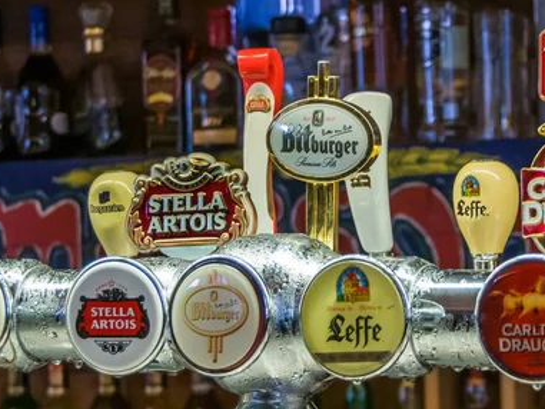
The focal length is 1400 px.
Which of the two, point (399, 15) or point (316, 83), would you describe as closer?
point (316, 83)

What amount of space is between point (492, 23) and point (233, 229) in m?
1.40

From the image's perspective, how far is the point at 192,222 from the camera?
86cm

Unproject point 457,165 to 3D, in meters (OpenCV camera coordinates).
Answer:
(0.27, -0.06, 2.07)

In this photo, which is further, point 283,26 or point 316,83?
point 283,26

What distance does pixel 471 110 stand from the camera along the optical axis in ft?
7.08

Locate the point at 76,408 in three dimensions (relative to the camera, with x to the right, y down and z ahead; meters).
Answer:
(-0.35, 0.36, 2.49)

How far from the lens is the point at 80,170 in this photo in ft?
7.53

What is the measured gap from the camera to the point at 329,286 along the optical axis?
2.53 ft

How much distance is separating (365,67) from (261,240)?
1.39 m

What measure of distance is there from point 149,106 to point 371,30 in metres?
0.41

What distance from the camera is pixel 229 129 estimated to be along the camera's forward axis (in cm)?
225

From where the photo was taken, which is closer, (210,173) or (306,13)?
(210,173)

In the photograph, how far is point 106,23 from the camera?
249 cm

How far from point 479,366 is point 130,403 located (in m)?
1.76

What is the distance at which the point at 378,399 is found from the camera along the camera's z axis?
2.31 m

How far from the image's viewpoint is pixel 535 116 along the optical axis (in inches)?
84.1

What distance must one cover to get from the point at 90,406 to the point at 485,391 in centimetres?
70

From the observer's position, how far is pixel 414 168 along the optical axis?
2.08 m

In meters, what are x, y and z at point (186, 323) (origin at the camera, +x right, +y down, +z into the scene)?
(-0.05, 0.07, 0.79)

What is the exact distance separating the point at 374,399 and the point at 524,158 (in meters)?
0.53
